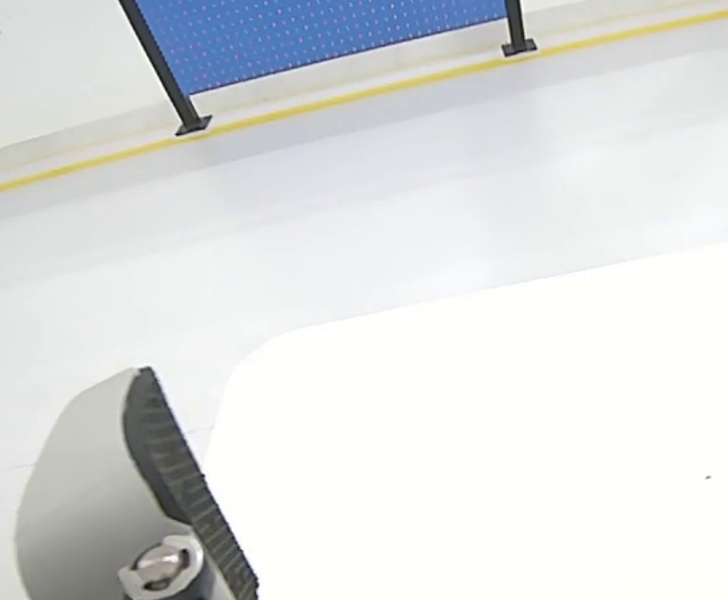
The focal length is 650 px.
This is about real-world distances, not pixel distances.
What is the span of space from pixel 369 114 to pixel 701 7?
1.454 metres

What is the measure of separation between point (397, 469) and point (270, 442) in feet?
0.306

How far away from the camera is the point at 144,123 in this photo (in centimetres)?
307.3

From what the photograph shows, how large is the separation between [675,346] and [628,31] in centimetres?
269.7

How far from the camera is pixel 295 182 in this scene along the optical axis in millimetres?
2401

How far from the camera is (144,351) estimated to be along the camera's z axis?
6.121 feet

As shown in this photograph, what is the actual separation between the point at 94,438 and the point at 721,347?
1.154 ft

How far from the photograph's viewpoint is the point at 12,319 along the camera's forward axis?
2.254 meters

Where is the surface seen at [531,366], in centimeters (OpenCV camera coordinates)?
(10.3, 4.0, 39.0)

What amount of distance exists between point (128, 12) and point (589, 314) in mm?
2787

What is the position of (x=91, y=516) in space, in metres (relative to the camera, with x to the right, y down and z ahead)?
(-0.038, 0.030, 0.095)

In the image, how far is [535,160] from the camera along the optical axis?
2040 mm

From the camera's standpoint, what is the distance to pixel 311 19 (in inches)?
108.16

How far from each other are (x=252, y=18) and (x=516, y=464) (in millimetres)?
2731

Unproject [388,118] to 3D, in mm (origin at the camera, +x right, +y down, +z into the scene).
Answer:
(101, -686, 2597)

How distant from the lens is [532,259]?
165.3 cm

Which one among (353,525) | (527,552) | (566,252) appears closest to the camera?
(527,552)

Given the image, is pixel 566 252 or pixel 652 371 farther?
pixel 566 252

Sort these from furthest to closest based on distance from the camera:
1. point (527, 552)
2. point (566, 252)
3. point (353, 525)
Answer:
point (566, 252) > point (353, 525) > point (527, 552)

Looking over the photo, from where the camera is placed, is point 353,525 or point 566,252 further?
point 566,252

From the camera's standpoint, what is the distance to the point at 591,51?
8.434ft

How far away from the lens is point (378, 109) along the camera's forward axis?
269.9 cm
